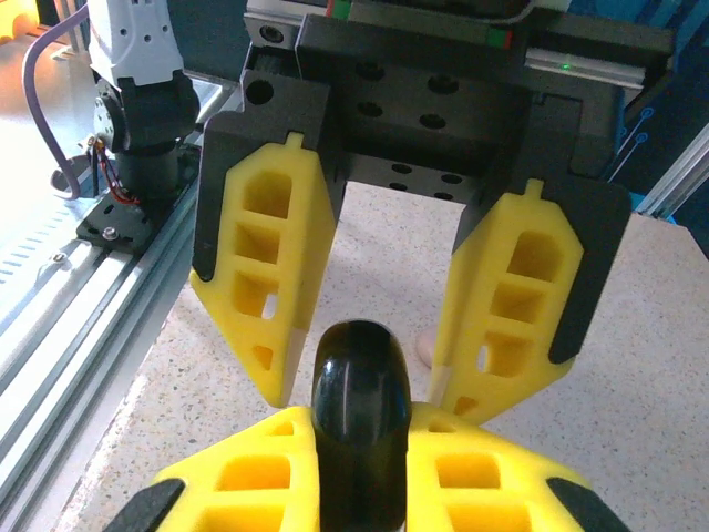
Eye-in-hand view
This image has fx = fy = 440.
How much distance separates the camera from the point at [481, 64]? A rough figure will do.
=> 4 inches from the camera.
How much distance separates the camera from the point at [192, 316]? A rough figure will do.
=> 16 inches from the camera.
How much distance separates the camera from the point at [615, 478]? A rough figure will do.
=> 15 inches from the camera.
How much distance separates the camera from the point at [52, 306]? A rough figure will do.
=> 15 inches from the camera.
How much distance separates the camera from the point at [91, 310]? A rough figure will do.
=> 15 inches from the camera.
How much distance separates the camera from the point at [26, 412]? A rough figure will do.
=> 12 inches from the camera.
